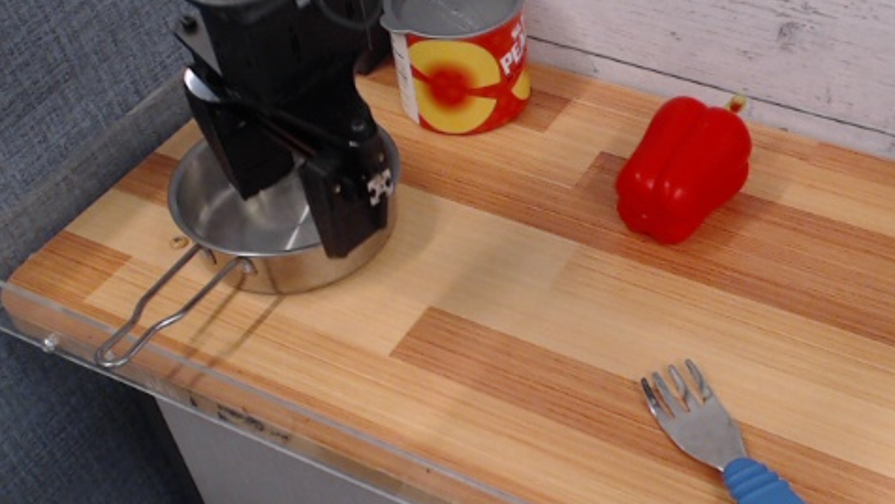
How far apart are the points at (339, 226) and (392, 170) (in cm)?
2.7
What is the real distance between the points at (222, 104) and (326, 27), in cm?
6.2
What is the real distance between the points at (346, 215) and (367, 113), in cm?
4.0
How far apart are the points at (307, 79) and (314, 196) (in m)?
0.04
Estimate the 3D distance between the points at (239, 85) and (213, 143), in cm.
5.1
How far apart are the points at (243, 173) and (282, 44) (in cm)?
8.8
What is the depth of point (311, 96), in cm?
38.8
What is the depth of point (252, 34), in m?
0.36
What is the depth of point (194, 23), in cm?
41.7
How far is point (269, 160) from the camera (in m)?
0.46
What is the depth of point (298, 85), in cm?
39.1
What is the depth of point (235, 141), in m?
0.44
